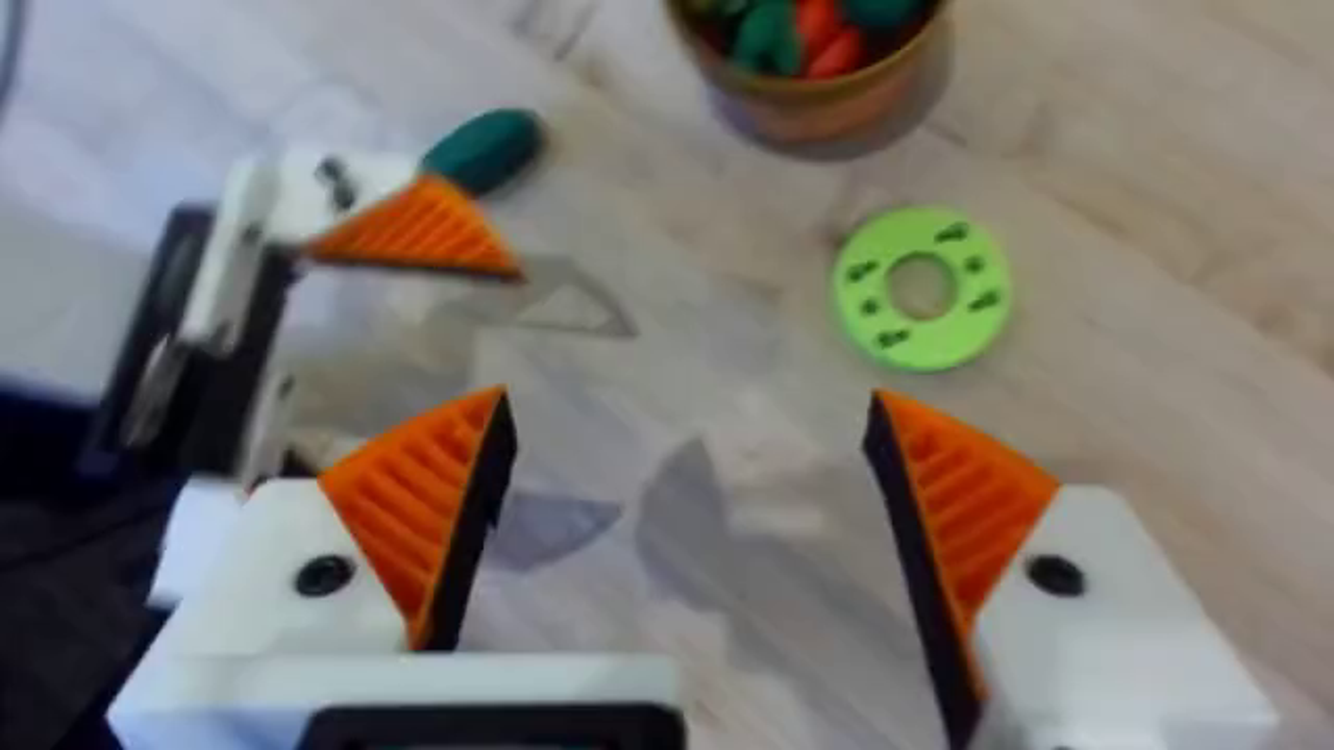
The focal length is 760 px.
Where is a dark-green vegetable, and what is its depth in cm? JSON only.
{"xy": [484, 144], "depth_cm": 43.0}
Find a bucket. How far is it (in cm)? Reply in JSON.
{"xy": [811, 76], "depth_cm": 37.0}
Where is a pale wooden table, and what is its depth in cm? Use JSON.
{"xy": [1230, 271], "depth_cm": 39.4}
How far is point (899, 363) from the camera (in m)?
0.396
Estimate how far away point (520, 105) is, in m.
0.463
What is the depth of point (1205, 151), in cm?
40.3
